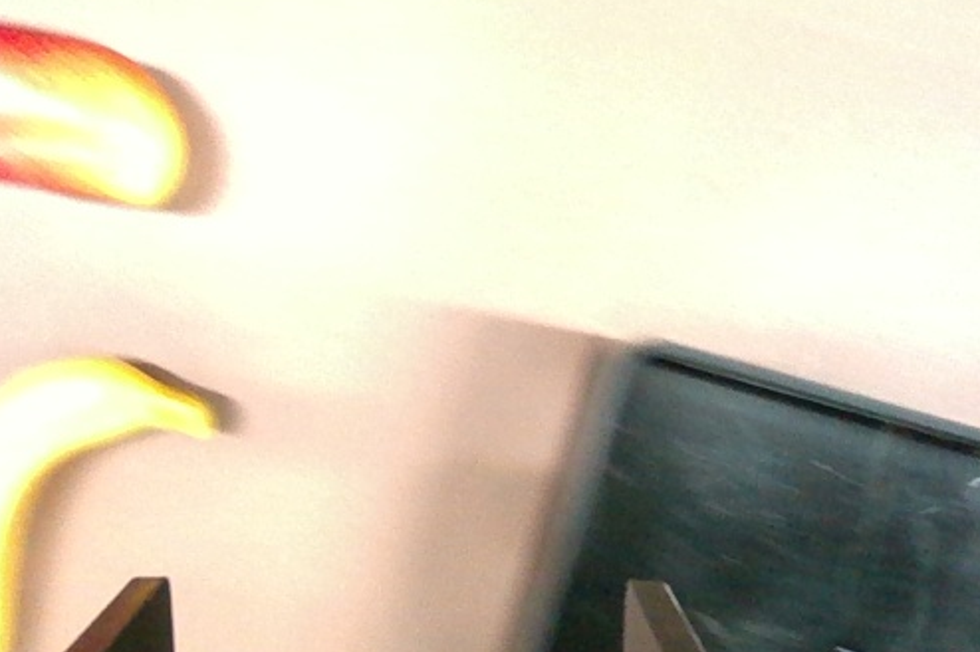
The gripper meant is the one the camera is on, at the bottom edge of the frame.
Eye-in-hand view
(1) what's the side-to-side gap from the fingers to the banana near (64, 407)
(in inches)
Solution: 6.0 inches left
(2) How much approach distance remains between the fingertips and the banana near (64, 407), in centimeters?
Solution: roughly 16.1 centimeters
